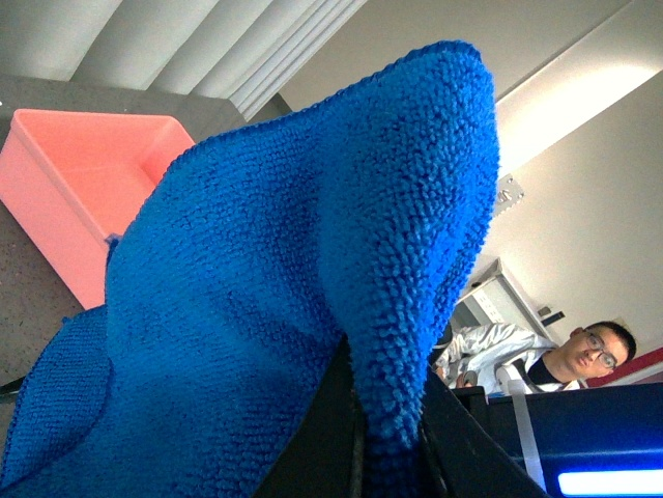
the towel at (260, 260) z distance from camera ... 11.2cm
depth of the spot at pixel (427, 193) ... 7.6cm
measured depth of the spot at pixel (2, 144) ... 47.9cm
